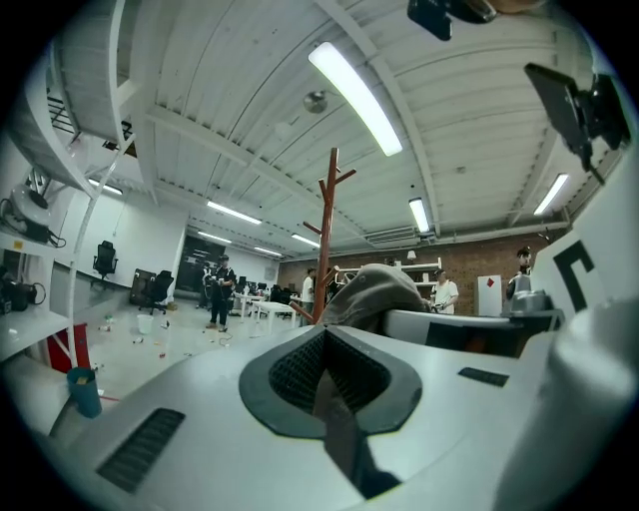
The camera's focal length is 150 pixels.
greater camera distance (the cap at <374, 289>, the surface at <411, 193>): the surface at <411, 193>
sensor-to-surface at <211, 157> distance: 1.76 meters
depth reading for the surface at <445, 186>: 1.83 meters
